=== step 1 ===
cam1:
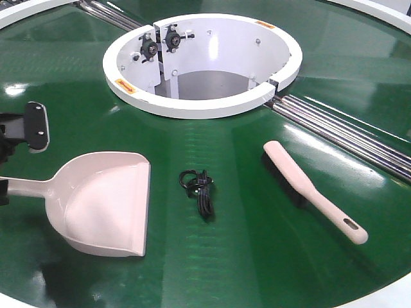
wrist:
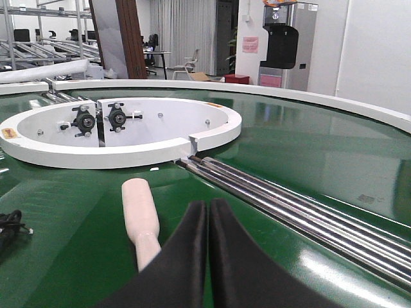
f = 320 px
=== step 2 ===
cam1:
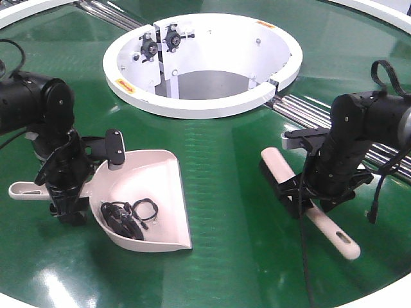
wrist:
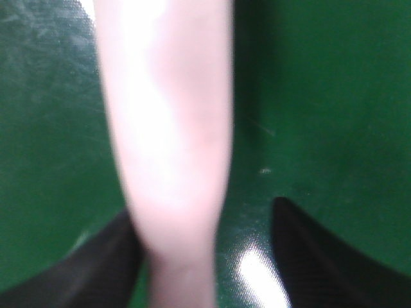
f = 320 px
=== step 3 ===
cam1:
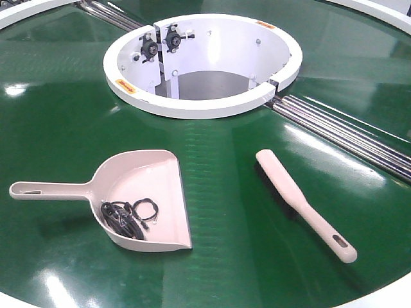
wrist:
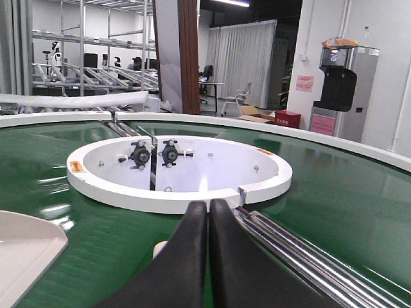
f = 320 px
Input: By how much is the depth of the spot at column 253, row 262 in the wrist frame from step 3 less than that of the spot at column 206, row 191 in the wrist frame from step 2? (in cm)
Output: 3.0 cm
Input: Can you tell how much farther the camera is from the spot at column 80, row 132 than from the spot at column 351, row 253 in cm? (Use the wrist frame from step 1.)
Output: around 64.1 cm
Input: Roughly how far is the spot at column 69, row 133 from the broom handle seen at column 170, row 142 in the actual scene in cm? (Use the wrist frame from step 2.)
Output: around 8.6 cm
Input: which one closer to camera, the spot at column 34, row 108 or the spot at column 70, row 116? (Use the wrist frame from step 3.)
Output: the spot at column 70, row 116
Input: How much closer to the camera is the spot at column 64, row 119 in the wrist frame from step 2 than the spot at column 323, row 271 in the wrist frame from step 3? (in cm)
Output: 36.6 cm
